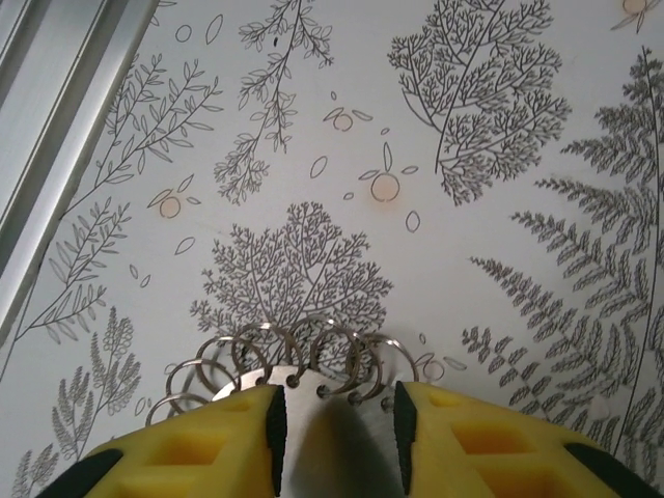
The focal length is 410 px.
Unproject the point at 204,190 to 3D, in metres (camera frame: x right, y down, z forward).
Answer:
(-0.044, -0.020, 0.136)

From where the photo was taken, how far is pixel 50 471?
0.132 meters

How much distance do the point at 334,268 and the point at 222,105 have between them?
68mm

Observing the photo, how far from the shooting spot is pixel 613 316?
116mm

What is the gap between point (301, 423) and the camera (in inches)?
4.88

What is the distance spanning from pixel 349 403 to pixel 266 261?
5.1 centimetres

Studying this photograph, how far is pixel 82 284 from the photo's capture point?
0.451ft

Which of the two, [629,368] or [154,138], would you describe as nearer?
[629,368]

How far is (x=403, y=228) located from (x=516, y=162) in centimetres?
4.0

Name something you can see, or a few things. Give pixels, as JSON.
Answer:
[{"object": "keyring", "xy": [332, 398]}]

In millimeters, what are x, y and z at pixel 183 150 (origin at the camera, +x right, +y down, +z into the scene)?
(-52, -33, 138)

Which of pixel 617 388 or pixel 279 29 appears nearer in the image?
pixel 617 388

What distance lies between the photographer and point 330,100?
13.3cm

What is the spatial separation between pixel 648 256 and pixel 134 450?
0.452ft

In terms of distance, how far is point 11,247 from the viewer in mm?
144

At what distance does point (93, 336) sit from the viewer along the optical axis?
13.5 centimetres

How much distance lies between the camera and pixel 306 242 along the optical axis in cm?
13.0
